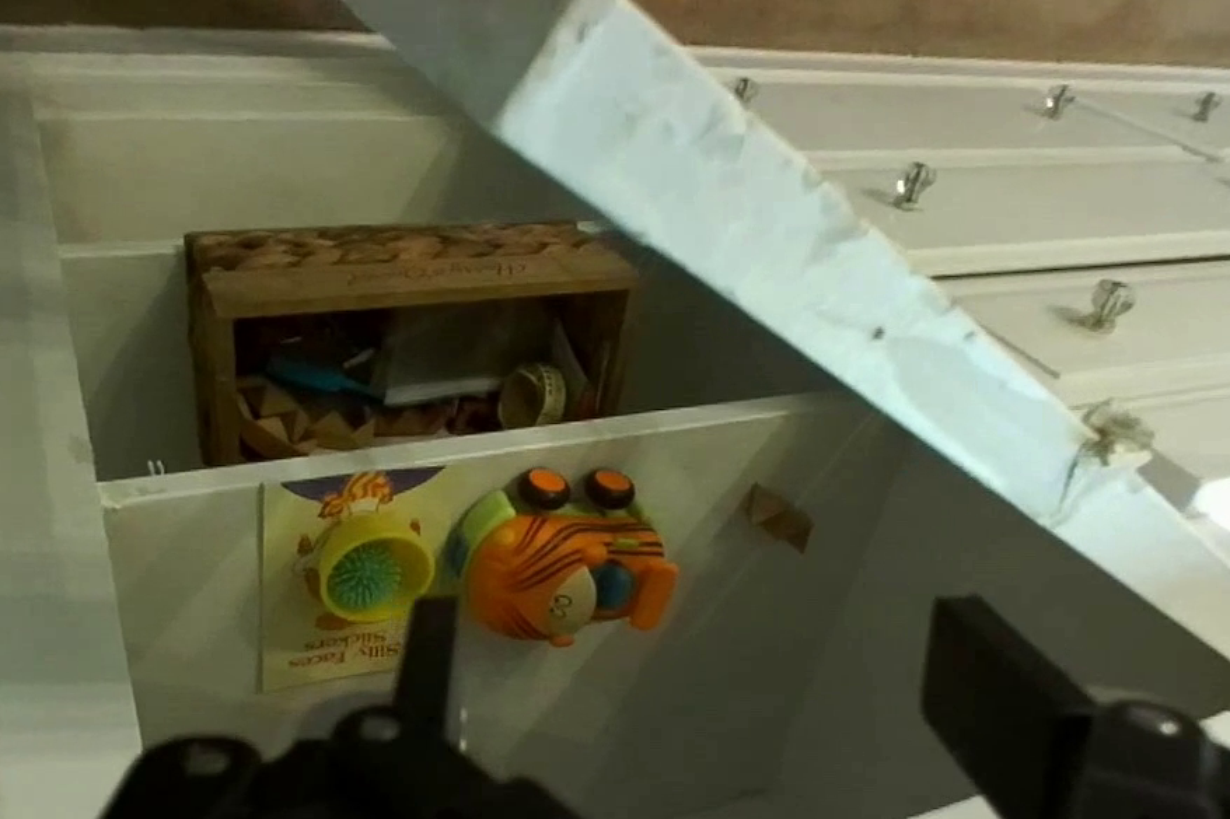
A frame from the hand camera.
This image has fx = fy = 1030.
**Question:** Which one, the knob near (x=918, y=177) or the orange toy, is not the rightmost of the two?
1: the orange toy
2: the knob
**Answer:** 1

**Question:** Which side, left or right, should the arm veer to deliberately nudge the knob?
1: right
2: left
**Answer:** 1

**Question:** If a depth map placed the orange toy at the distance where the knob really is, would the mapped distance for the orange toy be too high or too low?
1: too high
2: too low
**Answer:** 1

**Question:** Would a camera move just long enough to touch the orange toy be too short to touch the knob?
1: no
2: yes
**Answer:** 2

